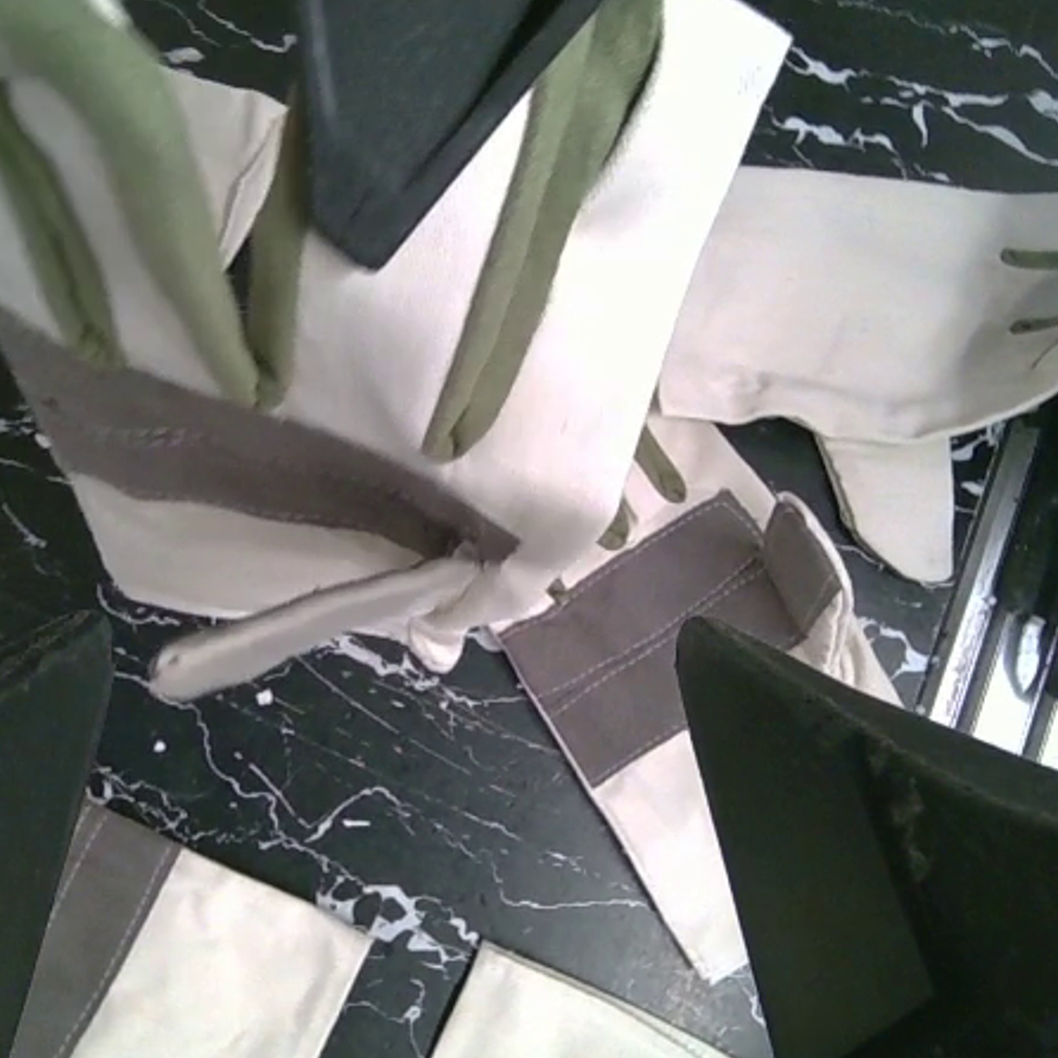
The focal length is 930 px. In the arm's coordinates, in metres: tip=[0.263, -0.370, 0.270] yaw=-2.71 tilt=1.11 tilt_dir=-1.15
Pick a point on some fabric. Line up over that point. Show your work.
Fabric: at (527, 1023)
Going straight down, the gripper lands at: (388, 705)
Offset right in the picture ≈ 0.055 m
Offset up in the picture ≈ -0.124 m
Picture right, in the arm's axes = (cos(yaw), sin(yaw)) = (cos(-2.71), sin(-2.71)) = (-0.908, -0.418)
Picture up, in the arm's axes = (-sin(yaw), cos(yaw)) = (0.418, -0.908)
Move = offset right × picture right + offset up × picture up = 0.055 × (-0.908, -0.418) + (-0.124) × (0.418, -0.908) = (-0.102, 0.090) m
Goal = tip + move = (0.263, -0.370) + (-0.102, 0.090) = (0.161, -0.280) m
Distance to move = √((-0.102)² + 0.090²) = 0.136 m
Lined up to begin with (within 0.02 m)? 0.136 ≥ 0.02, so no
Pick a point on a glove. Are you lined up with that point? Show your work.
Glove: at (897, 316)
Going straight down, the gripper lands at: (388, 705)
Offset right in the picture ≈ 0.232 m
Offset up in the picture ≈ 0.174 m
Picture right, in the arm's axes = (cos(yaw), sin(yaw)) = (cos(-2.71), sin(-2.71)) = (-0.908, -0.418)
Picture up, in the arm's axes = (-sin(yaw), cos(yaw)) = (0.418, -0.908)
Move = offset right × picture right + offset up × picture up = 0.232 × (-0.908, -0.418) + 0.174 × (0.418, -0.908) = (-0.138, -0.255) m
Goal = tip + move = (0.263, -0.370) + (-0.138, -0.255) = (0.125, -0.625) m
Distance to move = √((-0.138)² + (-0.255)²) = 0.290 m
Lined up (within 0.02 m)? 0.290 ≥ 0.02, so no
